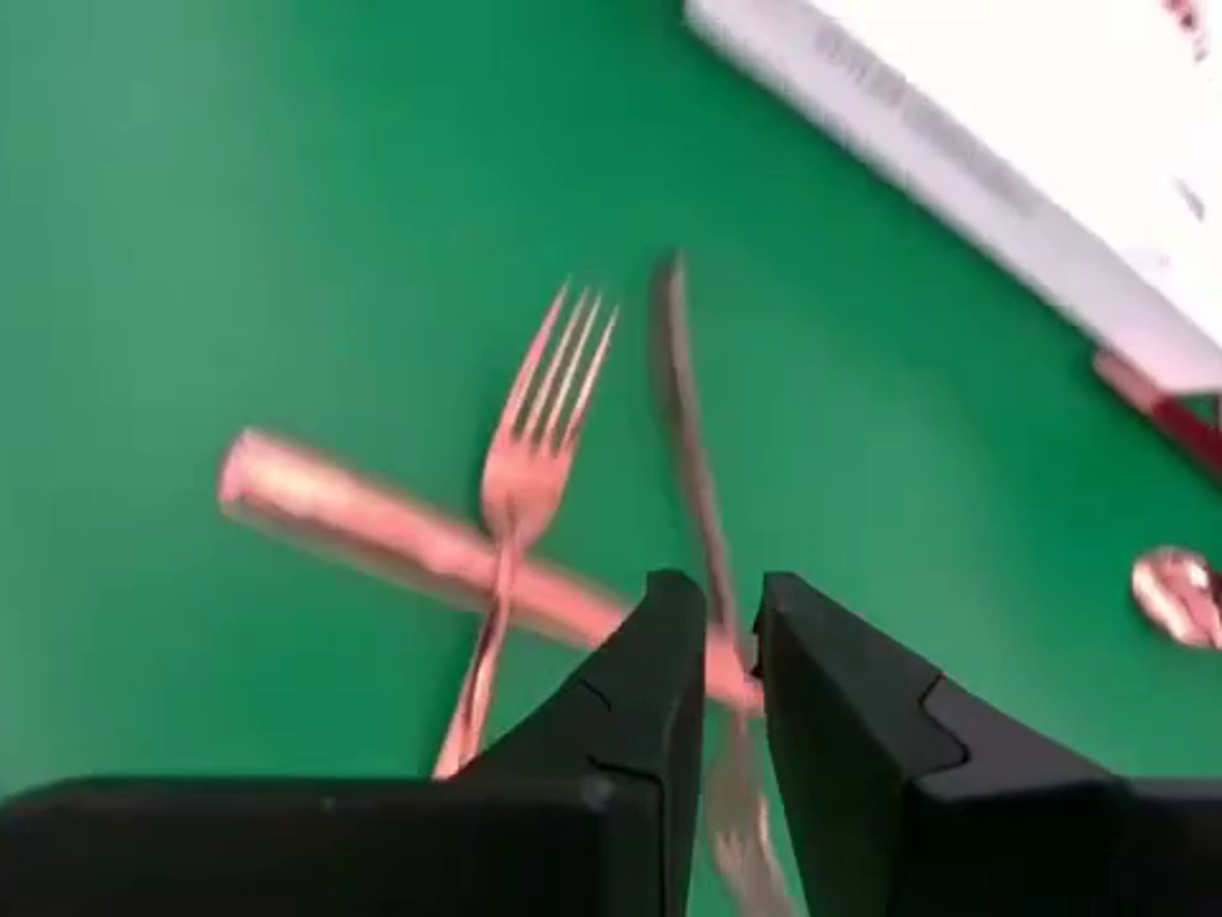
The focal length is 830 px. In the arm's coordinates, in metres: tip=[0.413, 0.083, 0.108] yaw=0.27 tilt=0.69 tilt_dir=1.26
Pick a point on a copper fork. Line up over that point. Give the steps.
Copper fork: at (535, 441)
Going straight down, the gripper lands at: (534, 626)
Error right in the picture ≈ -0.001 m
Error up in the picture ≈ 0.047 m
Picture right, in the arm's axes = (cos(yaw), sin(yaw)) = (cos(0.27), sin(0.27)) = (0.964, 0.267)
Picture up, in the arm's axes = (-sin(yaw), cos(yaw)) = (-0.267, 0.964)
Move = error right × picture right + error up × picture up = -0.001 × (0.964, 0.267) + 0.047 × (-0.267, 0.964) = (-0.014, 0.045) m
Goal = tip + move = (0.413, 0.083) + (-0.014, 0.045) = (0.399, 0.128) m
Distance to move = √((-0.014)² + 0.045²) = 0.047 m
Lined up before the move (within 0.02 m)? 0.047 ≥ 0.02, so no
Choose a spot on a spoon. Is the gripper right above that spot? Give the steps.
Spoon: at (1190, 599)
Going straight down, the gripper lands at: (534, 626)
Error right in the picture ≈ 0.255 m
Error up in the picture ≈ 0.013 m
Picture right, in the arm's axes = (cos(yaw), sin(yaw)) = (cos(0.27), sin(0.27)) = (0.964, 0.267)
Picture up, in the arm's axes = (-sin(yaw), cos(yaw)) = (-0.267, 0.964)
Move = error right × picture right + error up × picture up = 0.255 × (0.964, 0.267) + 0.013 × (-0.267, 0.964) = (0.242, 0.081) m
Goal = tip + move = (0.413, 0.083) + (0.242, 0.081) = (0.655, 0.164) m
Distance to move = √(0.242² + 0.081²) = 0.255 m
Lined up (within 0.02 m)? 0.255 ≥ 0.02, so no
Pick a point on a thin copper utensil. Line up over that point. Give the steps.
Thin copper utensil: at (1134, 385)
Going straight down, the gripper lands at: (534, 626)
Error right in the picture ≈ 0.233 m
Error up in the picture ≈ 0.093 m
Picture right, in the arm's axes = (cos(yaw), sin(yaw)) = (cos(0.27), sin(0.27)) = (0.964, 0.267)
Picture up, in the arm's axes = (-sin(yaw), cos(yaw)) = (-0.267, 0.964)
Move = error right × picture right + error up × picture up = 0.233 × (0.964, 0.267) + 0.093 × (-0.267, 0.964) = (0.200, 0.152) m
Goal = tip + move = (0.413, 0.083) + (0.200, 0.152) = (0.613, 0.235) m
Distance to move = √(0.200² + 0.152²) = 0.251 m
Lined up before the move (within 0.02 m)? 0.251 ≥ 0.02, so no
